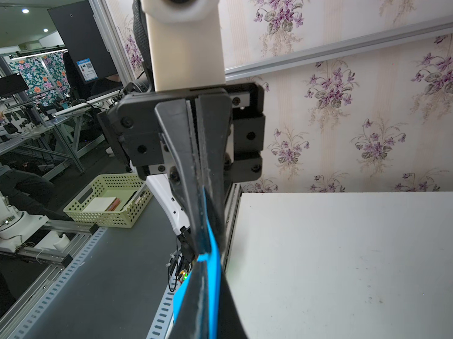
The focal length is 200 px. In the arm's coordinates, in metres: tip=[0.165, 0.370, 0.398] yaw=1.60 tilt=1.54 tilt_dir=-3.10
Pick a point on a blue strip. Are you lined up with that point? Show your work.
Blue strip: at (212, 258)
Spot straight below the gripper: (204, 272)
Error right in the image ~ 0.009 m
Error up in the image ~ -0.010 m, after correcting for the viewing angle (in raw pixels, the point is above the landing spot)
Image right, in the arm's axes = (cos(yaw), sin(yaw)) = (cos(1.60), sin(1.60)) = (-0.029, 1.000)
Image up, in the arm's axes = (-sin(yaw), cos(yaw)) = (-1.000, -0.029)
Move = error right * image right + error up * image up = 0.009 * (-0.029, 1.000) + (-0.010) * (-1.000, -0.029) = (0.010, 0.009) m
Goal = tip + move = (0.165, 0.370) + (0.010, 0.009) = (0.175, 0.379) m
Length of the move = sqrt(0.010**2 + 0.009**2) = 0.013 m
Lined up (within 0.02 m)? 0.013 < 0.02, so yes
